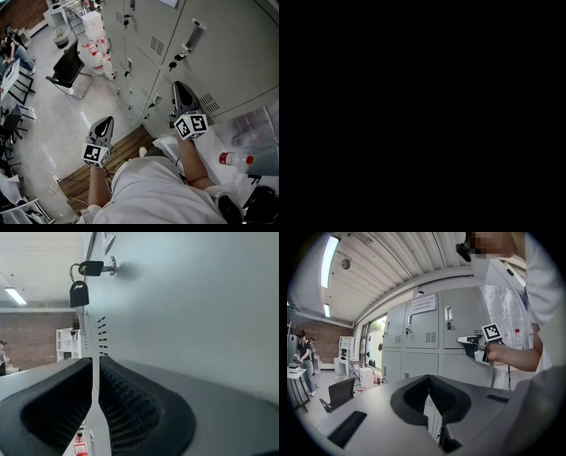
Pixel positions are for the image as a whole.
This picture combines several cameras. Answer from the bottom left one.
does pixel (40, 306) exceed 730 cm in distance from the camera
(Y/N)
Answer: N.
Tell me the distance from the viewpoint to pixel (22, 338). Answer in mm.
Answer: That's 3892 mm.
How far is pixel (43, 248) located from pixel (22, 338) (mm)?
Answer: Roughly 3028 mm in a straight line.
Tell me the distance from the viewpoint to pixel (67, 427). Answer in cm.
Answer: I'd estimate 8.9 cm.
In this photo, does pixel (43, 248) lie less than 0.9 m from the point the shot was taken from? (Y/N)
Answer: N.
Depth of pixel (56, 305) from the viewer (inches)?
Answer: Somewhere near 171.0 in.
